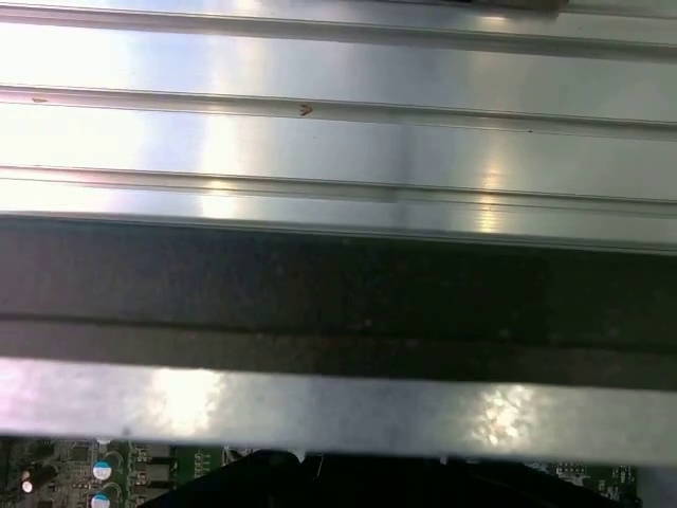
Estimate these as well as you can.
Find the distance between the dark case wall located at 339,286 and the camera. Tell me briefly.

3.5 centimetres or so.

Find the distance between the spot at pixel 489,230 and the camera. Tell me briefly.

21.9 centimetres or so.

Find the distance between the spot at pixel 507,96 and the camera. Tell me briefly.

21.3 centimetres or so.

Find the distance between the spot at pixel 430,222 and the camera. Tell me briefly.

21.9 centimetres or so.

